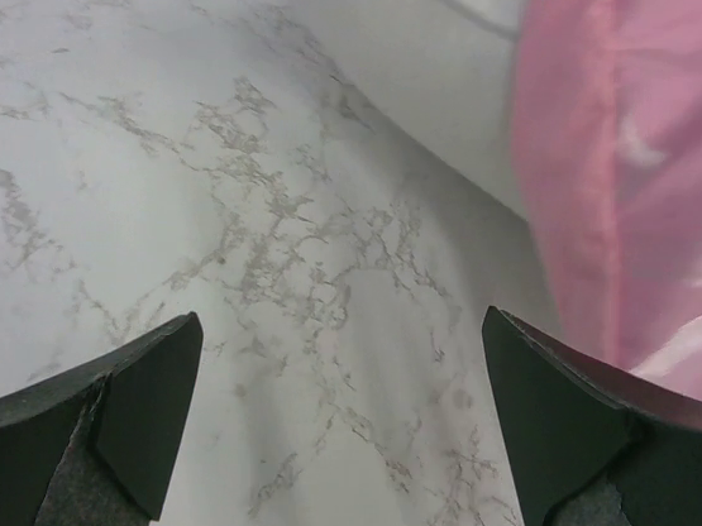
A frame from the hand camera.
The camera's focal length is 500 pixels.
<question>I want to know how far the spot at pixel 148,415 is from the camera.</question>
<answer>4.3 inches</answer>
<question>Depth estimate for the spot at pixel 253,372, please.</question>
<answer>11.4 inches</answer>
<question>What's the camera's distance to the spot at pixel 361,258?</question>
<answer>13.7 inches</answer>
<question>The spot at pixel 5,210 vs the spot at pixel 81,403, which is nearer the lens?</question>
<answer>The spot at pixel 81,403</answer>
